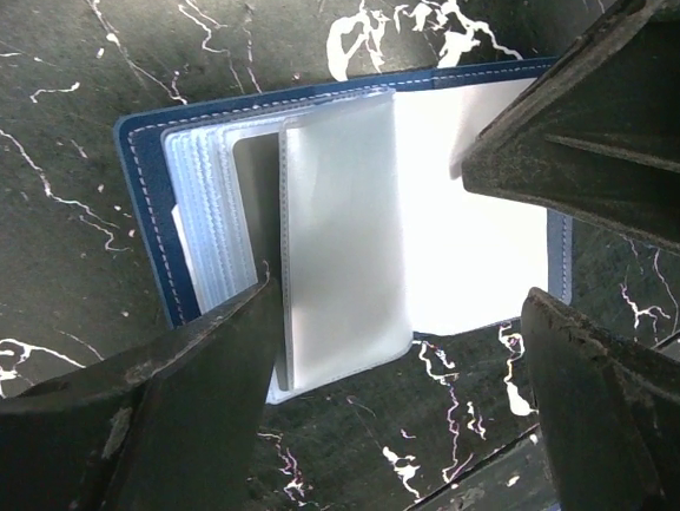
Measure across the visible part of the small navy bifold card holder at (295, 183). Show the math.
Physical span ≈ 10.0 cm
Edges: (331, 83), (375, 364)
Span in pixels = √((375 − 331)² + (364 − 83)²) = 284 px
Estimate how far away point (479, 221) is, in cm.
19.4
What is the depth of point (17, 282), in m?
0.157
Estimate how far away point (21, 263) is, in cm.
15.6
